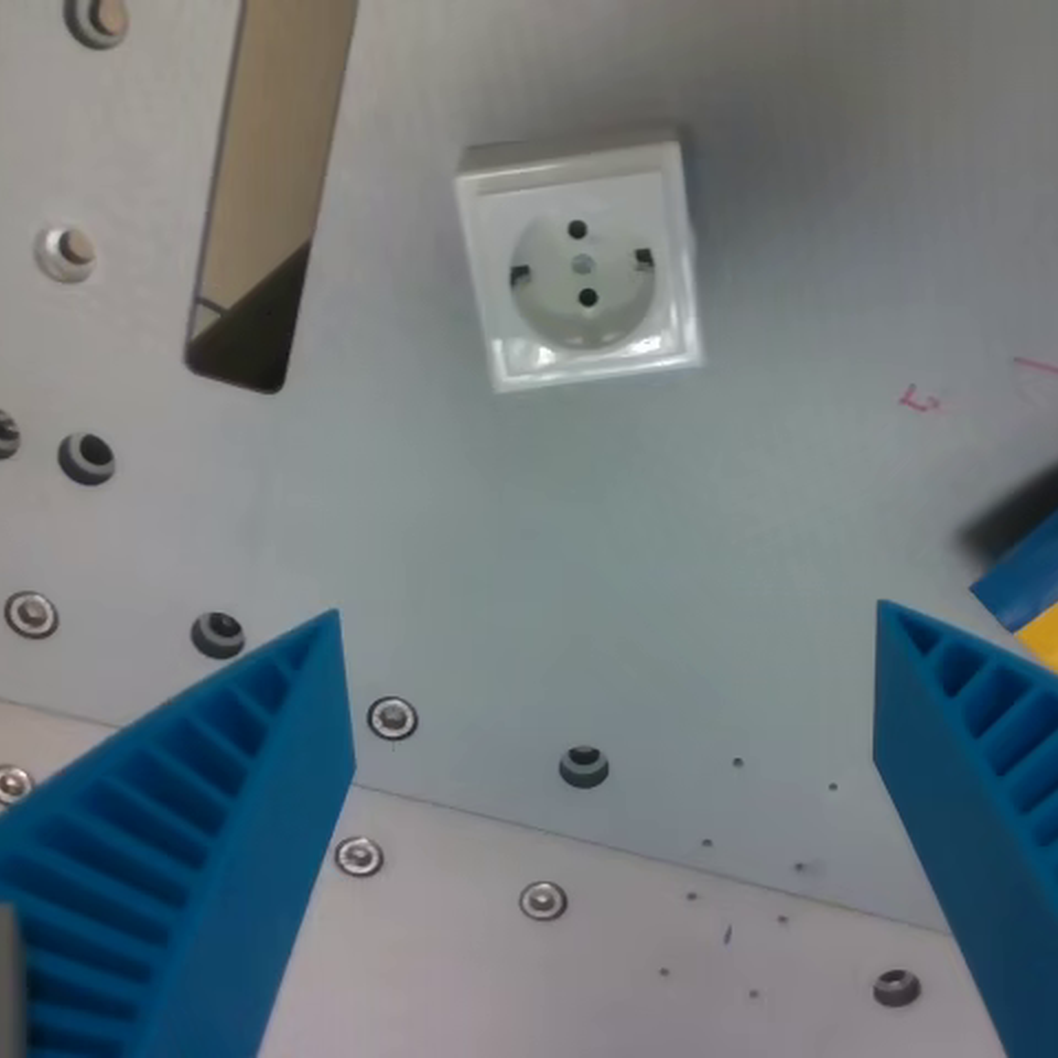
[request] Which sits closer to the camera, the grey metal plate @ 642,567 or the white wall socket, in this frame?
A) the white wall socket B) the grey metal plate
[reply] A
[request] How wide is the white wall socket from the gripper's point of view?
A) 0.06 metres B) 0.25 metres C) 0.52 metres D) 0.12 metres
[reply] A
[request] How far apart, point to point, are the white wall socket @ 578,236 and the grey metal plate @ 642,567?
A) 0.40 metres B) 0.22 metres C) 0.12 metres
[reply] C
